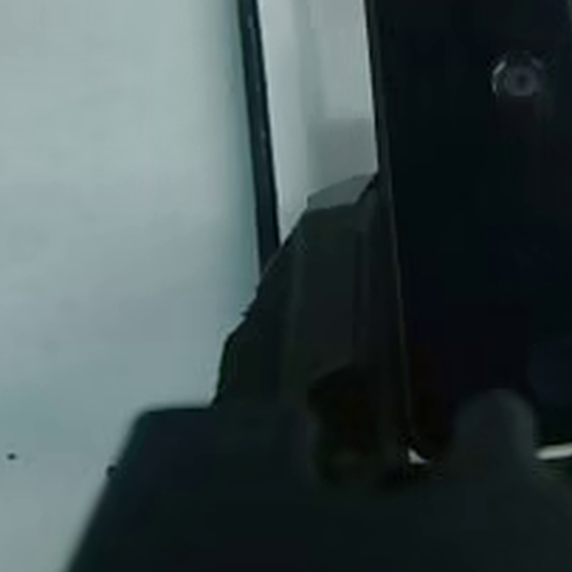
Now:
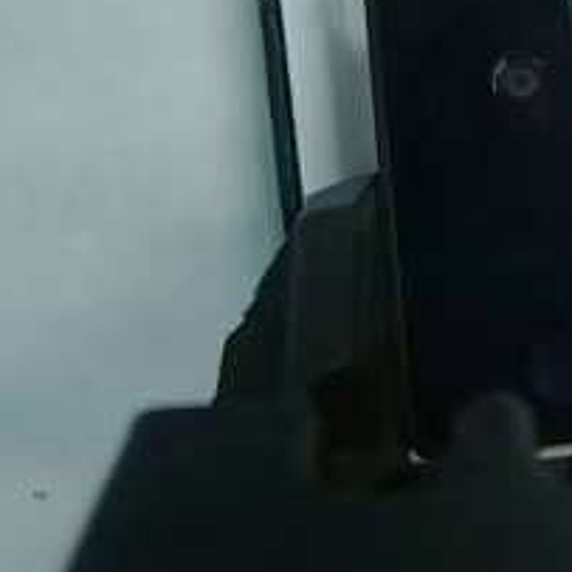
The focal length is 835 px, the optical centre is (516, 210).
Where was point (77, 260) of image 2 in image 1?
[54, 248]
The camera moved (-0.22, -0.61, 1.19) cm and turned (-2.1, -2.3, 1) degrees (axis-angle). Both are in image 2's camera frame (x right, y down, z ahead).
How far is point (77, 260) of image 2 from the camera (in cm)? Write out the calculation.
Match in image 1: (54, 248)
Lens distortion: small
Corrected for the turn = (54, 248) rotated by (2.1, 2.3, -1) degrees = (98, 224)
Parallax in y = 224 − 260 = -36 px
Pixels from centre = 224 − 210 = 14 px
Depth = (focal length × move down − pixels from centre × move ahead) ÷ parallax = (835 × (-0.61) − 14 × 1.19) ÷ (-36) = (-509.35 − 16.66) ÷ (-36) = -526.01 ÷ (-36) = 14.6 cm
